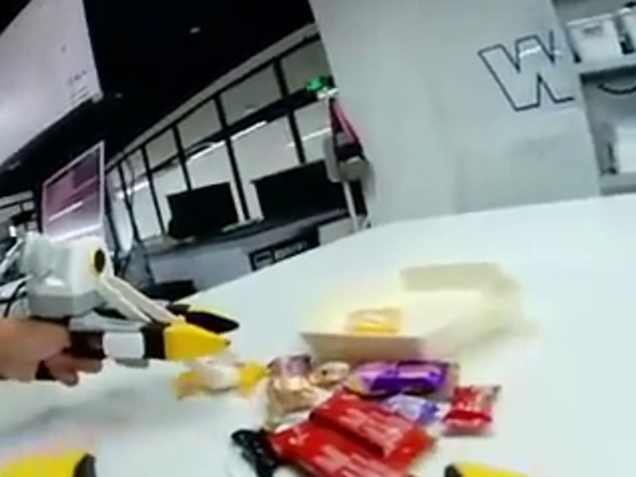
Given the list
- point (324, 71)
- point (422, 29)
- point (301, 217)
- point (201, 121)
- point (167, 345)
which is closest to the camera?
point (167, 345)

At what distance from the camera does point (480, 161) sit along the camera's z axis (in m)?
2.56

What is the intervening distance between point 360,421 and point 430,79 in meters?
2.69

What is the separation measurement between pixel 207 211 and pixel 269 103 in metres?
1.45

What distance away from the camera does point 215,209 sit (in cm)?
319.9

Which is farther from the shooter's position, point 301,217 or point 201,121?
point 201,121

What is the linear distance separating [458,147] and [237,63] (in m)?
2.54

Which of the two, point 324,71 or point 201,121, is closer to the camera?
point 324,71

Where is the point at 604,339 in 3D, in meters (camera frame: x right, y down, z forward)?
(0.220, 0.070, 0.259)

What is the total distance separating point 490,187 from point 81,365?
8.642 feet

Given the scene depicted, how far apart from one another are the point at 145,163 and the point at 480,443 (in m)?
5.55

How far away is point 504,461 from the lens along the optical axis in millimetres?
173

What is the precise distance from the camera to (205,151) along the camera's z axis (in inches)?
181.49

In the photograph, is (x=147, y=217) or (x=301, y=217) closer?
(x=301, y=217)

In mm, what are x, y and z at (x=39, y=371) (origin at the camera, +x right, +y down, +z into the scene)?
(-256, 121, 313)

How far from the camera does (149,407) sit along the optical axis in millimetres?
327

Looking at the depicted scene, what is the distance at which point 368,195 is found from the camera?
2929mm

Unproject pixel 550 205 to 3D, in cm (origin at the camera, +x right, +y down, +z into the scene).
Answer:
(59.7, -9.3, 96.0)

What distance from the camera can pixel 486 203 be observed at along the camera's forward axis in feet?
8.49

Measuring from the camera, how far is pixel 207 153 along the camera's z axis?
460.1 centimetres

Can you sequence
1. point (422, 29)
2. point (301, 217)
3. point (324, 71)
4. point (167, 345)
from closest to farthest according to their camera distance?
point (167, 345)
point (422, 29)
point (301, 217)
point (324, 71)

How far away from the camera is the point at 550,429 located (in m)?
0.18

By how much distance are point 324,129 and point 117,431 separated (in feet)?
11.97
